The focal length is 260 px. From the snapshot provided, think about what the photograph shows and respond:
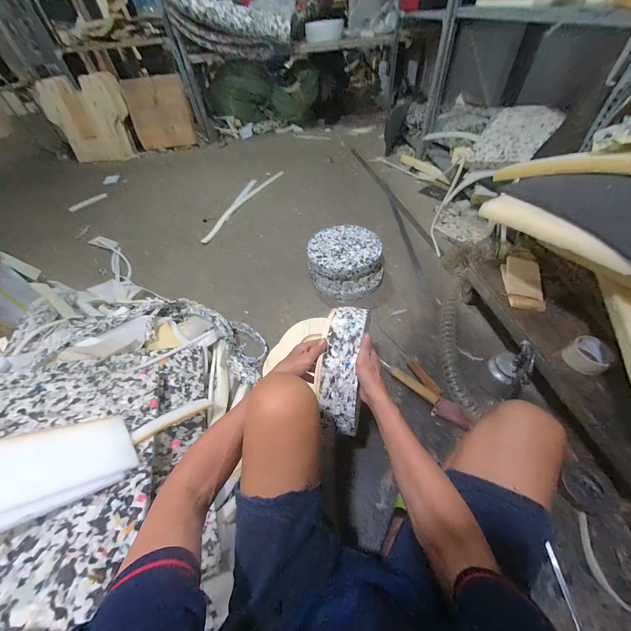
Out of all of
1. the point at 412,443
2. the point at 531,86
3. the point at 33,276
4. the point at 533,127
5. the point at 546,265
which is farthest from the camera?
the point at 531,86

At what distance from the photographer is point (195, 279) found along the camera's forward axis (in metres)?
1.30

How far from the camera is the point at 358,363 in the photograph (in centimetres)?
50.4

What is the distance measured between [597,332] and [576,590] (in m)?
0.60

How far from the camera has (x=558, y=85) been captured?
4.582 feet

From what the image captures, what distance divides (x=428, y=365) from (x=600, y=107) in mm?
912

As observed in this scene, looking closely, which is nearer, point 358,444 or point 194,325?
point 358,444

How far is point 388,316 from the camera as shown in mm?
1081

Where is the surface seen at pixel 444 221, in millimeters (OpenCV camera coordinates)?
(696, -510, 1432)

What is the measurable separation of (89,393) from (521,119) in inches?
81.92

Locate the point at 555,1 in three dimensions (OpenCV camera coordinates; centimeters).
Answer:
(88.1, -115.1, 97.1)

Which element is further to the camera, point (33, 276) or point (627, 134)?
point (33, 276)

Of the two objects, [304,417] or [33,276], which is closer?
[304,417]

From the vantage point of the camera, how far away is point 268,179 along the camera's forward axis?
2.06 metres

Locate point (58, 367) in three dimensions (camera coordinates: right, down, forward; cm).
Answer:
(-76.1, 15.4, 78.4)

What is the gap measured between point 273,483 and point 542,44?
2386 millimetres

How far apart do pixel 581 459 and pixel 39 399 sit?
1373mm

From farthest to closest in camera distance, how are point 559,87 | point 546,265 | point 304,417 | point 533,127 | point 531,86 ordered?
point 531,86, point 559,87, point 533,127, point 546,265, point 304,417

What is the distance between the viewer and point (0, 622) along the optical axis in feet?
1.14

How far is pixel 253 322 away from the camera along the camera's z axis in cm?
110.6

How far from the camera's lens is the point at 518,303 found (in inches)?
32.47

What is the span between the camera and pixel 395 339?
3.336 feet

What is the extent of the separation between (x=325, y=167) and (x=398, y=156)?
23.24 inches
